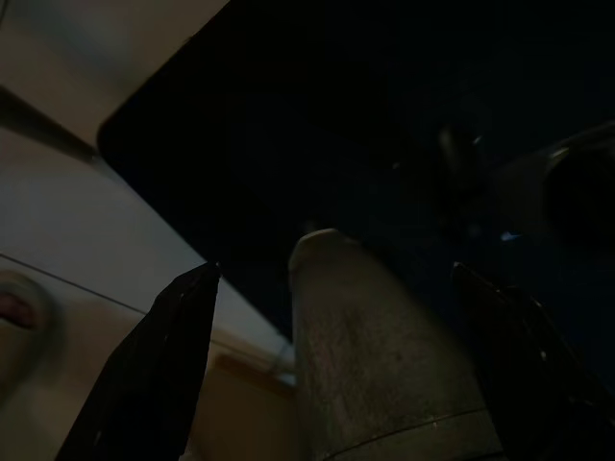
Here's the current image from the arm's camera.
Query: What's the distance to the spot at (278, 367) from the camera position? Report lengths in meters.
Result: 0.691 meters
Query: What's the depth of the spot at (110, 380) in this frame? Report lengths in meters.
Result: 0.067 meters
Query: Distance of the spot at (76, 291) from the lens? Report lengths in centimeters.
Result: 63.0 centimeters
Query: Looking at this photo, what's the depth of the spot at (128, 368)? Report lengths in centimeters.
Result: 6.9 centimeters
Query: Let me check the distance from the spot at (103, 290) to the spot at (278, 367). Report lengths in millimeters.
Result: 320 millimeters
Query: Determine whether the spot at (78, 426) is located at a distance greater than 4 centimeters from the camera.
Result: yep
